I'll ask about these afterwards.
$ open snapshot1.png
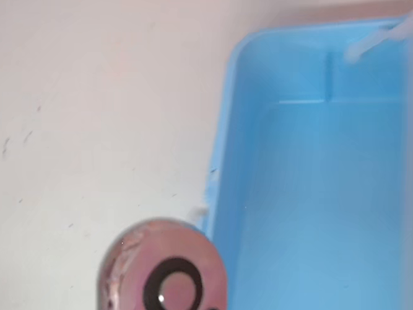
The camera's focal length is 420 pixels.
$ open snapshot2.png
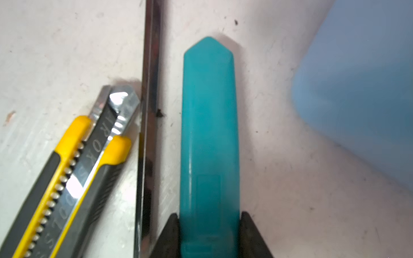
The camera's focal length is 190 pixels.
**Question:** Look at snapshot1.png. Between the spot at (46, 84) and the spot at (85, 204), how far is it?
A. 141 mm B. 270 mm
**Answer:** A.

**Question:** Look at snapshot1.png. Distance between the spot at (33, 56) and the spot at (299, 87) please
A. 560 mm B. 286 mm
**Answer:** B.

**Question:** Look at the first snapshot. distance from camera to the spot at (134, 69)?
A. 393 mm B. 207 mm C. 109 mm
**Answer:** A.

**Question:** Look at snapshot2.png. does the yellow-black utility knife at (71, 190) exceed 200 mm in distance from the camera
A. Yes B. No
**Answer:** B.

